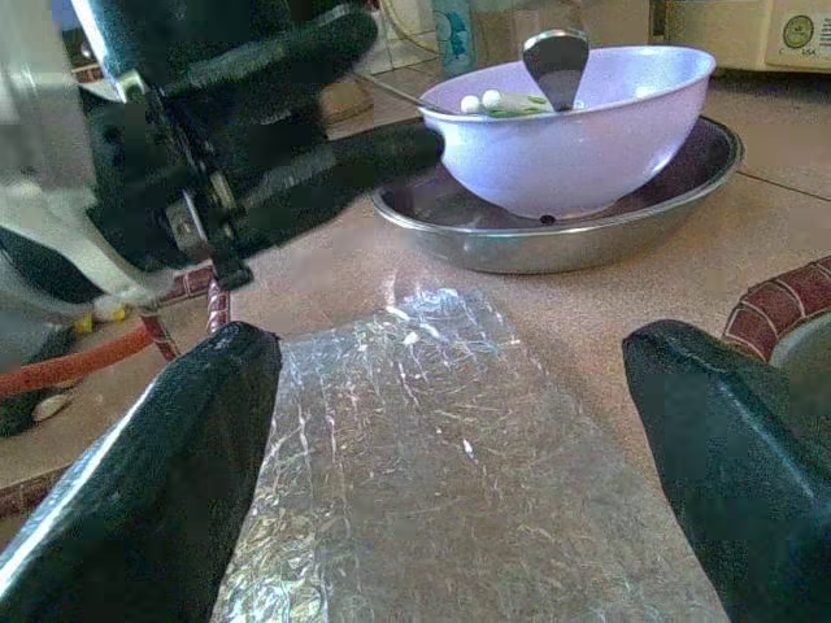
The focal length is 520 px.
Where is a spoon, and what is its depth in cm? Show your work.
Location: (555, 55)
Edges: (543, 93), (562, 29)
Apparent size = √((562 - 543)² + (93 - 29)²) = 67 px
Real size ≈ 2.4 cm
Distance = focal length · real size / apparent size = 520 · 2.4 / 67 = 18.6 cm
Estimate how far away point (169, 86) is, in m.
0.148
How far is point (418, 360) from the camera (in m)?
0.207
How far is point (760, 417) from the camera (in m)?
0.062
